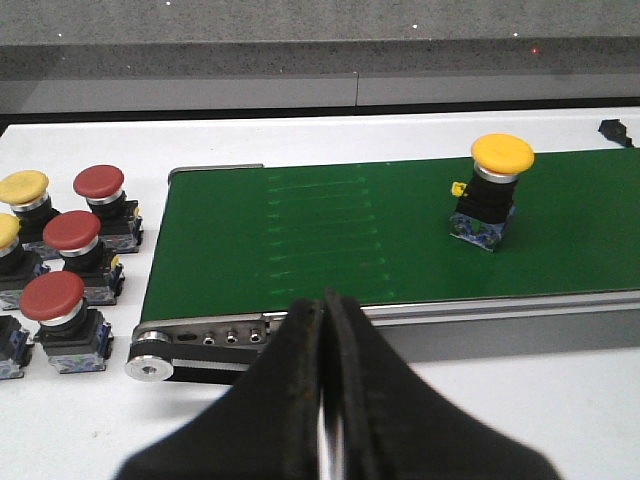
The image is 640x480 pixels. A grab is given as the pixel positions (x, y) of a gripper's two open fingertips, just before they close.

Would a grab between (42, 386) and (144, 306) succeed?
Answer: No

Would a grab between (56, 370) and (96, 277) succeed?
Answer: Yes

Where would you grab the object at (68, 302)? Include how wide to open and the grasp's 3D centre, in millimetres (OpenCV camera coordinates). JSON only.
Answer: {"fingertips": [[20, 345], [109, 294]], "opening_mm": 60, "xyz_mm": [-172, 68, 335]}

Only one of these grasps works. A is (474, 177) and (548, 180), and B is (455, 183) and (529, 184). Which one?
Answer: B

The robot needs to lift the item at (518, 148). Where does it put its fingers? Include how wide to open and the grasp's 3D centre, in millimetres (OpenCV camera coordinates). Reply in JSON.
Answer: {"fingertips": [[447, 173], [538, 196]], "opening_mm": 60, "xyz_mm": [115, -22, 332]}

